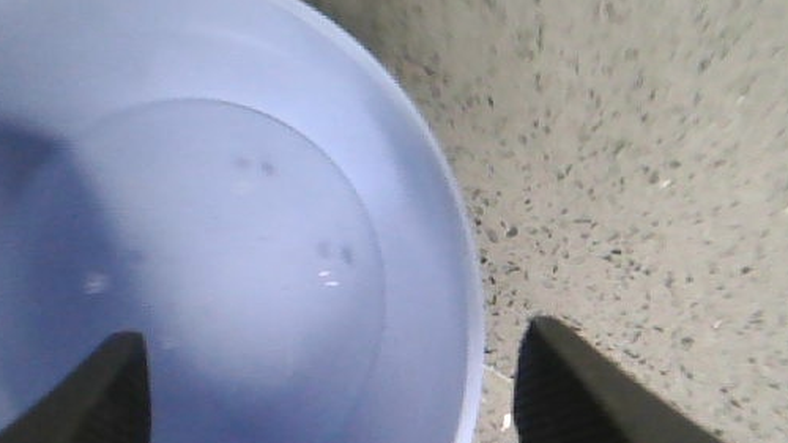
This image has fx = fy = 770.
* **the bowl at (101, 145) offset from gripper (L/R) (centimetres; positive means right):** -6.5
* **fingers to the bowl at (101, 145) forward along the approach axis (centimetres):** 10.9
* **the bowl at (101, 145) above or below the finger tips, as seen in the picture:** above
